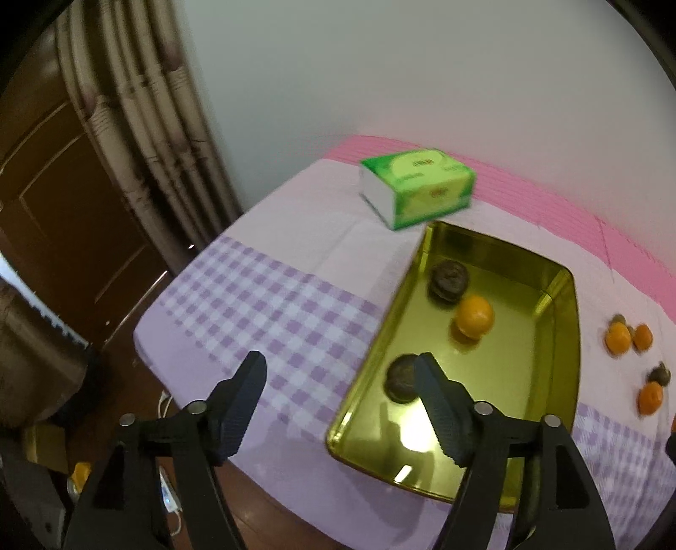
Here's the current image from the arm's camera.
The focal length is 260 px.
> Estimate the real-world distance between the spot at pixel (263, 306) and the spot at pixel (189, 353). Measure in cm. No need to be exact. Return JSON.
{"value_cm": 10}
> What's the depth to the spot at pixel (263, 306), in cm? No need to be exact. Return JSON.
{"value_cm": 28}
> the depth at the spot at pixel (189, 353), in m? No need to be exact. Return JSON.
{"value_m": 0.25}
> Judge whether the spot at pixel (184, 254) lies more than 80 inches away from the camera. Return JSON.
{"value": false}
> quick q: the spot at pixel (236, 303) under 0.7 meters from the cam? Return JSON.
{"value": true}
